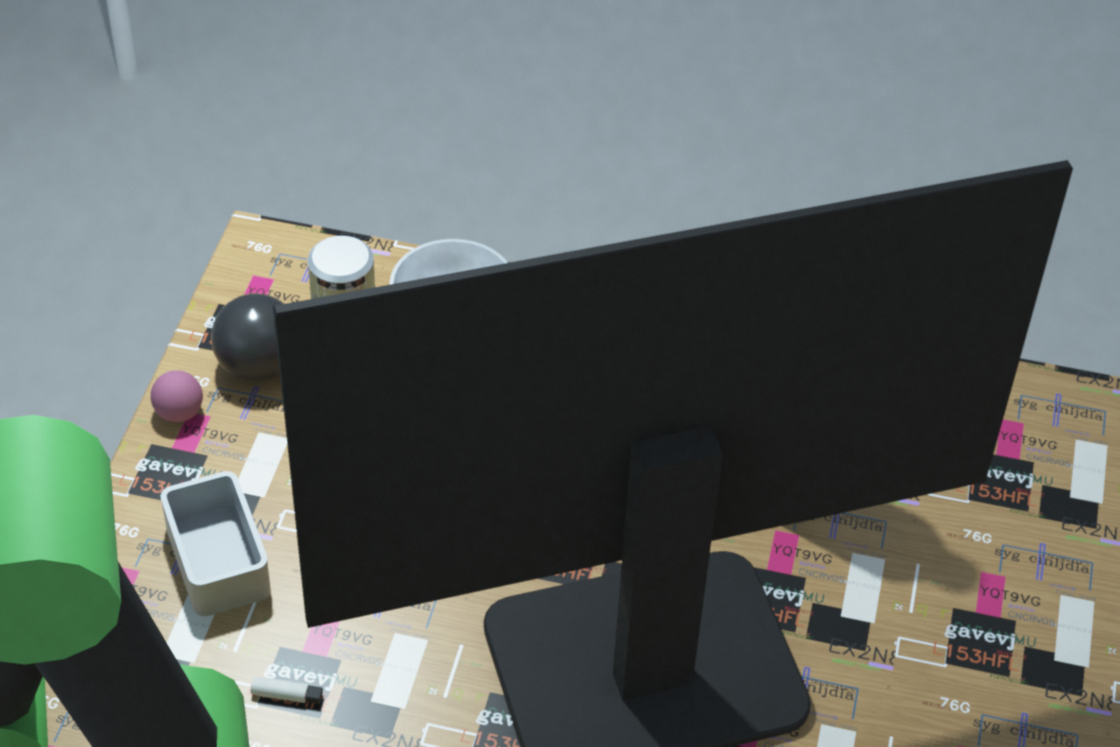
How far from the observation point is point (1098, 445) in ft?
5.854

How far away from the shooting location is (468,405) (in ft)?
4.378

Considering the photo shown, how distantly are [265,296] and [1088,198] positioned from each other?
163.7cm

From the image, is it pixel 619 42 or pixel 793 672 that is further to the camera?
pixel 619 42

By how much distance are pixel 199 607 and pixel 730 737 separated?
415mm

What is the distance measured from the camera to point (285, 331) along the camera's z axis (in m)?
1.240

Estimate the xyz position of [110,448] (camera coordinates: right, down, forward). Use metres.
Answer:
(-0.567, 0.094, 2.697)

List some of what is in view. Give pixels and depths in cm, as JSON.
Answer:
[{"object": "tray", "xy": [216, 543], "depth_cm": 168.6}, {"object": "ball", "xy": [176, 395], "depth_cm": 174.3}]

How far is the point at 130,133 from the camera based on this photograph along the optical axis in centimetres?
309.2

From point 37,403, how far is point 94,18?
2.562 ft

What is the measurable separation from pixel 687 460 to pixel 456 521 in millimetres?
159

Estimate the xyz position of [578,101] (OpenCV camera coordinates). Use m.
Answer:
(0.028, -0.404, 3.168)

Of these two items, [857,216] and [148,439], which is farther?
[148,439]

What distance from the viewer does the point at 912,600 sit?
1.672 meters

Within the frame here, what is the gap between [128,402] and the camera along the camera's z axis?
2748mm

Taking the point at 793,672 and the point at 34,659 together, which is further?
the point at 793,672

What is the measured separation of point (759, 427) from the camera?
1436mm

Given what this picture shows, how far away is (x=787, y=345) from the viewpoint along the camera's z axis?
1.380 meters
